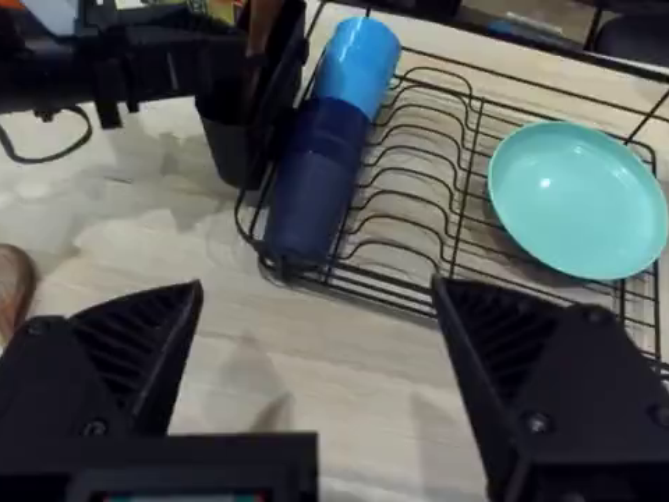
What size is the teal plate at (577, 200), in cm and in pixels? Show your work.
Actual size ~ 17.6 cm
Edges: (498, 147), (659, 254)
Size in pixels = sqrt((659 - 498)**2 + (254 - 147)**2) = 193 px
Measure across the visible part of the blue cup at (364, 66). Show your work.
Actual size ~ 6.9 cm
Edges: (324, 50), (390, 77)
Size in pixels = sqrt((390 - 324)**2 + (77 - 50)**2) = 71 px
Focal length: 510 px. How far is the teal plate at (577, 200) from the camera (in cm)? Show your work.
Distance = focal length * actual size / size in pixels = 510 * 17.6 / 193 = 46.5 cm
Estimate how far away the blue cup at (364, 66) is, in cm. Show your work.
Distance = focal length * actual size / size in pixels = 510 * 6.9 / 71 = 49.6 cm
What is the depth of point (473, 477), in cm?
40.9
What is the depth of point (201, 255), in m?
0.48
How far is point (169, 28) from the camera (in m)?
0.33
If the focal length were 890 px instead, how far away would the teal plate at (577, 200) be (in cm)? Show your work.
Distance = focal length * actual size / size in pixels = 890 * 17.6 / 193 = 81.2 cm
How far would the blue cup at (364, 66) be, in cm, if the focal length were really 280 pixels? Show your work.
Distance = focal length * actual size / size in pixels = 280 * 6.9 / 71 = 27.2 cm
